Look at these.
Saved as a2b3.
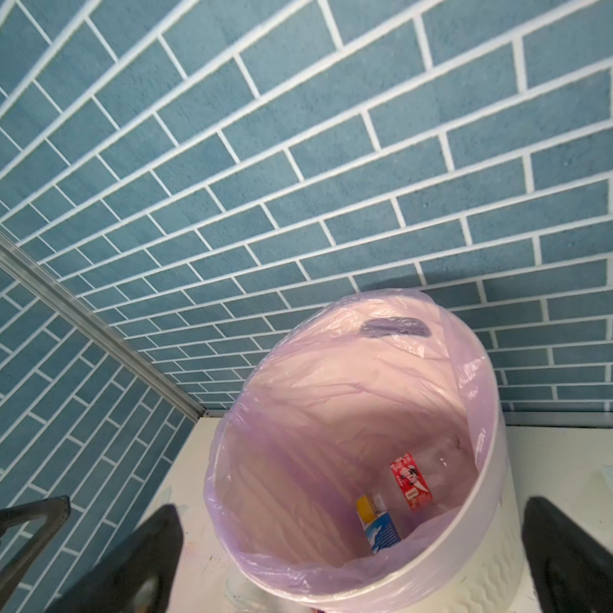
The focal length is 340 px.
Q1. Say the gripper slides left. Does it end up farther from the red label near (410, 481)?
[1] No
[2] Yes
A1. [2] Yes

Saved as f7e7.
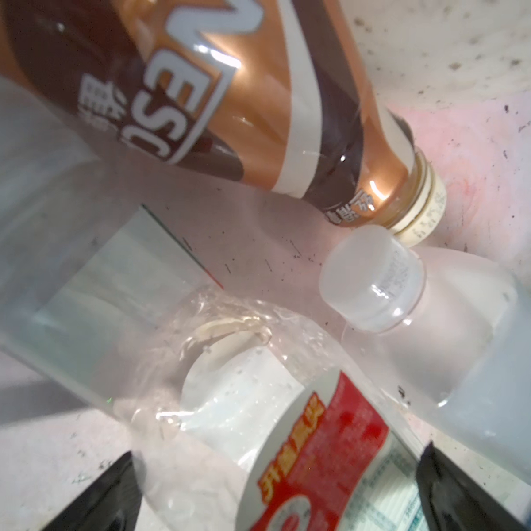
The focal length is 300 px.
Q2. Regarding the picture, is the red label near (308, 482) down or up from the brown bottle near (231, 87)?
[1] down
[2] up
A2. [1] down

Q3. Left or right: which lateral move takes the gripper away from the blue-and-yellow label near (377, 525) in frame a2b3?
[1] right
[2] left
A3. [2] left

